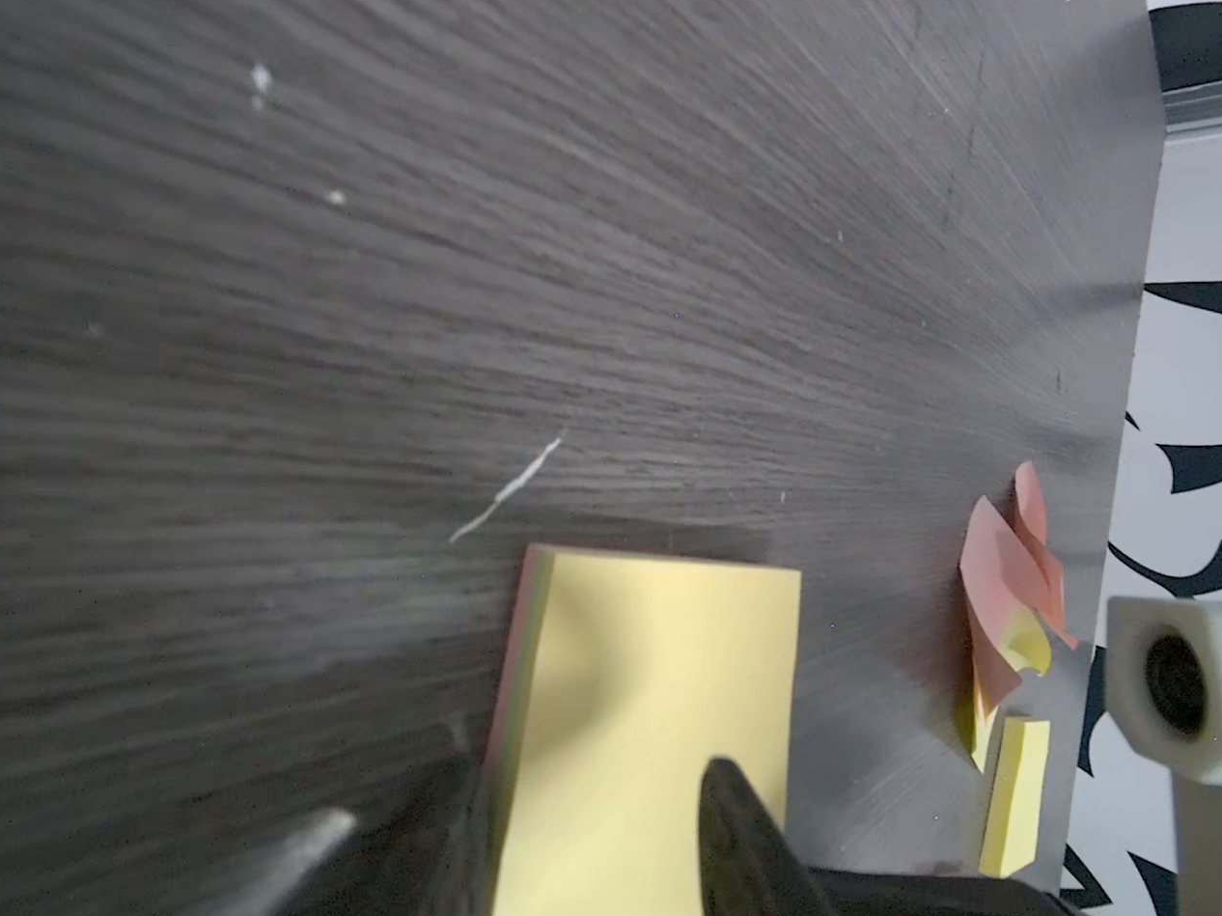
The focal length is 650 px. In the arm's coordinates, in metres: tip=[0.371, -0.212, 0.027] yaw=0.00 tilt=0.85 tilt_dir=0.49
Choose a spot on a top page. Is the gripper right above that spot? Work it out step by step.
Top page: at (636, 680)
Going straight down, the gripper lands at: (570, 795)
Gap right in the picture ≈ 0.015 m
Gap up in the picture ≈ 0.012 m
Picture right, in the arm's axes = (cos(yaw), sin(yaw)) = (cos(0.00), sin(0.00)) = (1.000, 0.000)
Picture up, in the arm's axes = (-sin(yaw), cos(yaw)) = (0.000, 1.000)
Move = gap right · picture right + gap up · picture up = 0.015 · (1.000, 0.000) + 0.012 · (0.000, 1.000) = (0.015, 0.012) m
Target = tip + move = (0.371, -0.212) + (0.015, 0.012) = (0.386, -0.200) m
Length of the move = √(0.015² + 0.012²) = 0.019 m
Lined up (within 0.02 m)? 0.019 < 0.02, so yes
